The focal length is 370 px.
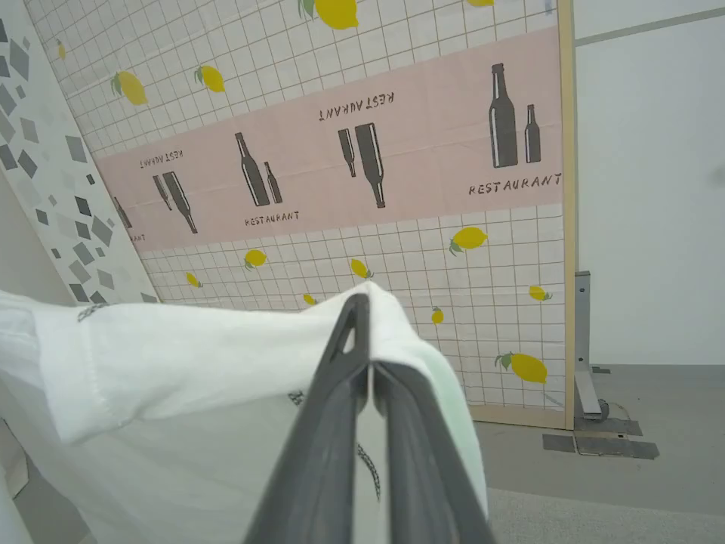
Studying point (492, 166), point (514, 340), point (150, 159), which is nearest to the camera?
point (492, 166)

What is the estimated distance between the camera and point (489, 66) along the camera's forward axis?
676 mm

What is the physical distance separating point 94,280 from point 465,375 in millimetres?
1373

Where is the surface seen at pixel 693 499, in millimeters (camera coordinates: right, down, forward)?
(654, 449, 709)

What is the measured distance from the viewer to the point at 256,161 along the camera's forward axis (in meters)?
0.922

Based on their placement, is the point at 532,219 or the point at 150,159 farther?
the point at 150,159

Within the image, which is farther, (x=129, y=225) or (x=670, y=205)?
(x=129, y=225)

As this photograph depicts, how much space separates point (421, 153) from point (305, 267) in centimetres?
43.0

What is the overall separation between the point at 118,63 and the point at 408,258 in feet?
2.969

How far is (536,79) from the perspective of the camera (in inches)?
25.97

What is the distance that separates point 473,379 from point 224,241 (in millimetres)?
788

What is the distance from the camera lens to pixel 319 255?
38.56 inches

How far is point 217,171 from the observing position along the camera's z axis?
974 millimetres

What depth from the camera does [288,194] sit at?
93.2 cm

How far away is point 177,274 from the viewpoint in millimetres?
1204

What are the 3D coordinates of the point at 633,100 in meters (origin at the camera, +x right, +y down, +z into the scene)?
(0.561, -0.354, 0.756)

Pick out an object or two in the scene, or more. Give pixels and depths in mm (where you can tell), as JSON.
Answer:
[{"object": "lemon-and-bottle printed panel", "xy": [365, 166], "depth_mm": 836}, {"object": "garment", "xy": [177, 363]}]

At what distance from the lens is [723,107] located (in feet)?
2.328
